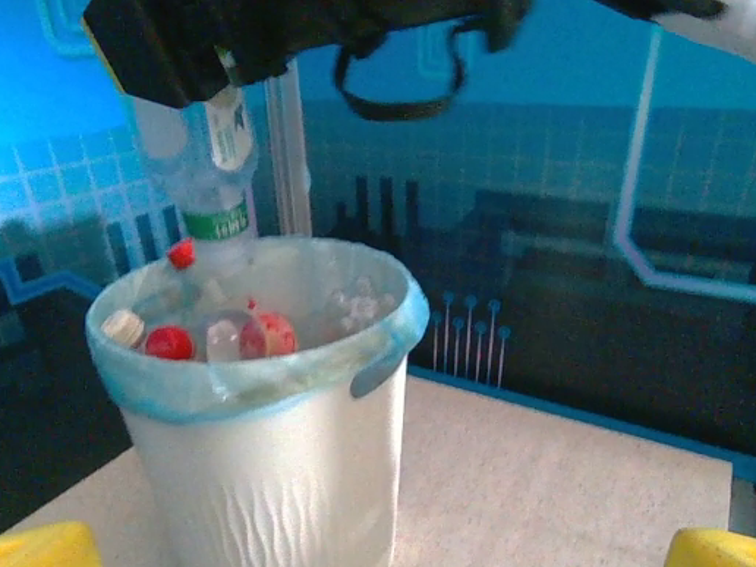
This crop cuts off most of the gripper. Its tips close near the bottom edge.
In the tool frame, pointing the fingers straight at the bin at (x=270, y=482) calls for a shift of 8 cm left and 20 cm down.
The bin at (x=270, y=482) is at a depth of 40 cm.
